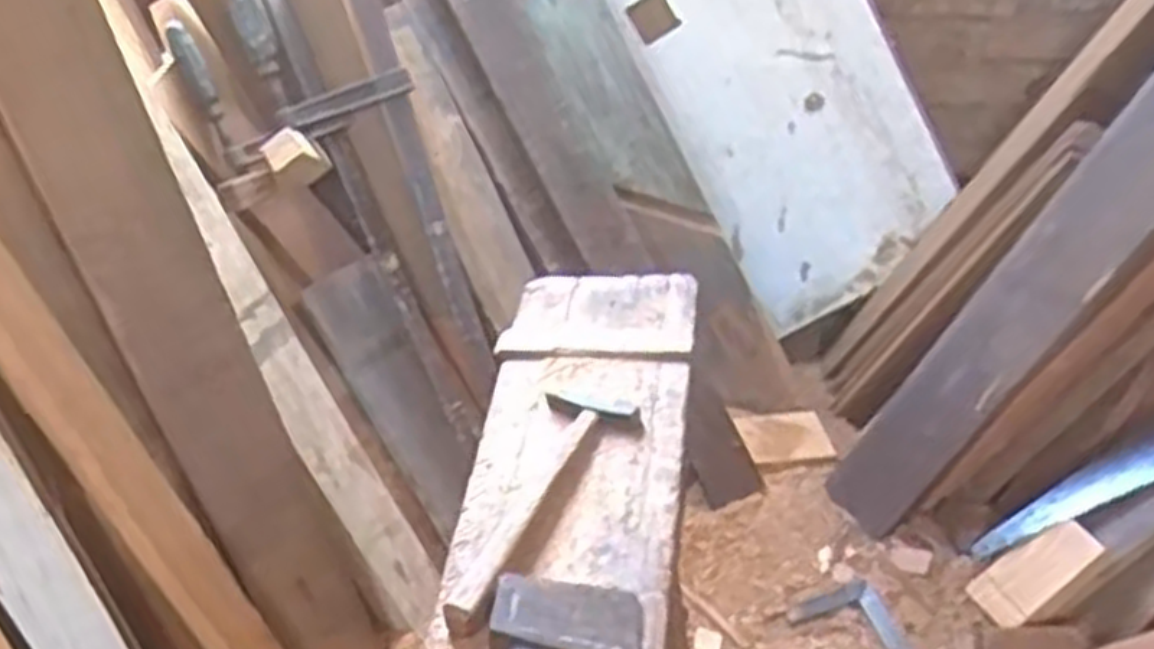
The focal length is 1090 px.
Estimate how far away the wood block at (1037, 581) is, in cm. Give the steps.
Endpoints: (984, 615), (1098, 539)
True size ≈ 18.3 cm
Size in pixels = √((1098 − 984)² + (615 − 539)²) = 137 px
Distance from the camera = focal length × true size / size in pixels = 1090 × 18.3 / 137 = 145.6 cm
